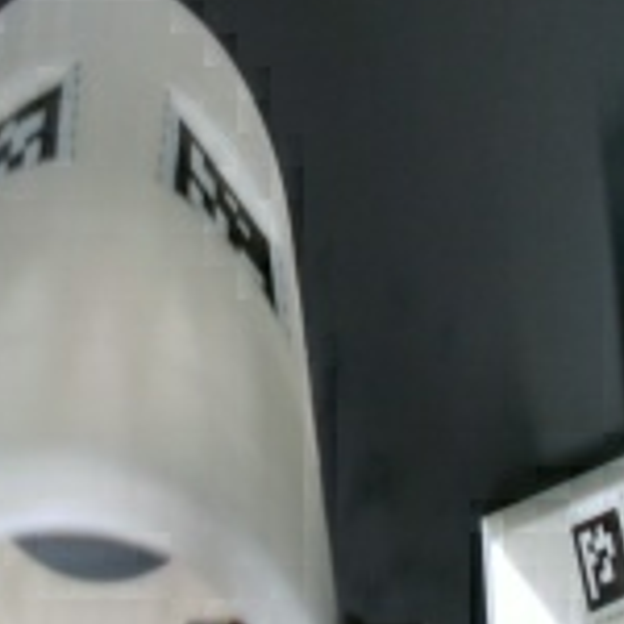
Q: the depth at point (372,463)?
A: 26.9 cm.
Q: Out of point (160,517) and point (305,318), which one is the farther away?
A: Point (305,318).
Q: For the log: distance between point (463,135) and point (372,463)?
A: 8.1 cm.
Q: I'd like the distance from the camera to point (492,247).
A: 25.9 cm.
